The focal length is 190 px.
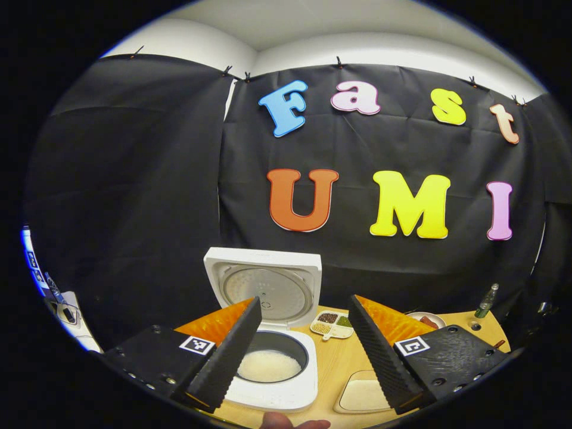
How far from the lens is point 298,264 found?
1.024 ft

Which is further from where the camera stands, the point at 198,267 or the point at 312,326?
the point at 198,267

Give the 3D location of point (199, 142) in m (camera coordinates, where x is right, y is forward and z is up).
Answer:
(-0.416, 0.772, 0.382)

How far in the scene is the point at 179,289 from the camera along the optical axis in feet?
2.339

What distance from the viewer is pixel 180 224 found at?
0.739 metres

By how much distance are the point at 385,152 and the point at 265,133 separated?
554mm

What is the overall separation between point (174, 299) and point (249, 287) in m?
0.625

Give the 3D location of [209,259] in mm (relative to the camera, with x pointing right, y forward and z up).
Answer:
(-147, 331, -94)

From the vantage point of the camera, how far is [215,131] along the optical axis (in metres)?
0.826

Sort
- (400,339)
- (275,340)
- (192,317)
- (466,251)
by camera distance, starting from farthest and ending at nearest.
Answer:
(192,317) > (466,251) > (275,340) > (400,339)

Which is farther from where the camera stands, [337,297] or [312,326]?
[337,297]

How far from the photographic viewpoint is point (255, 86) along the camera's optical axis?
821 millimetres

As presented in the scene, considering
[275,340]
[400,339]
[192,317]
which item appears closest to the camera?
[400,339]

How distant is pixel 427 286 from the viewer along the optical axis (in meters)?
0.584

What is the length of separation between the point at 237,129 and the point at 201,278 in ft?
2.786

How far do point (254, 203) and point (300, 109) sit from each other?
0.543 metres

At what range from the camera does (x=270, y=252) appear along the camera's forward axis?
345 mm

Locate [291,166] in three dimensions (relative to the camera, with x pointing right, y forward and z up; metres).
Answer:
(0.021, 0.798, 0.235)

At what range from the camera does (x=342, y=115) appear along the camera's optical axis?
0.696m

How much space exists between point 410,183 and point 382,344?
2.441 ft

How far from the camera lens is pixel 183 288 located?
73.4cm

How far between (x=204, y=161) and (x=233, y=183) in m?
0.189
